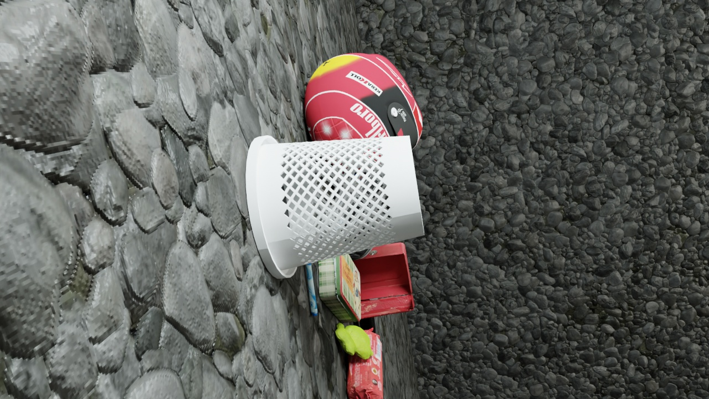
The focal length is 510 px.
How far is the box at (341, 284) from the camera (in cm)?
100.8
